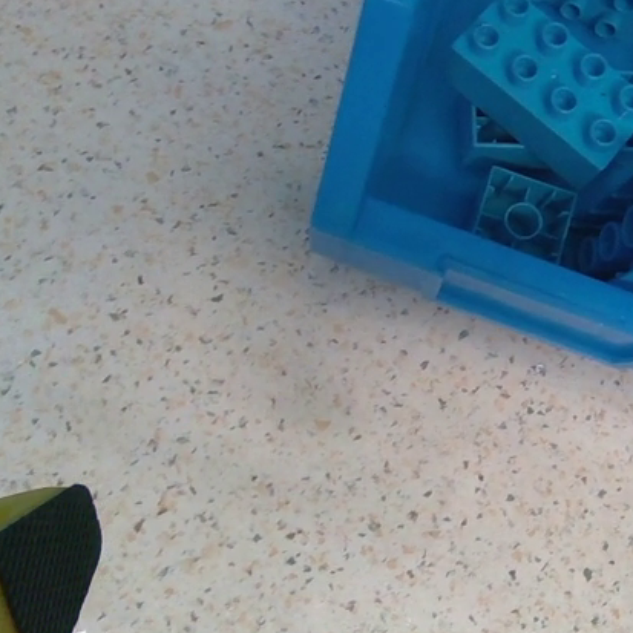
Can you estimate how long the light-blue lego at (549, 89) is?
0.062 meters
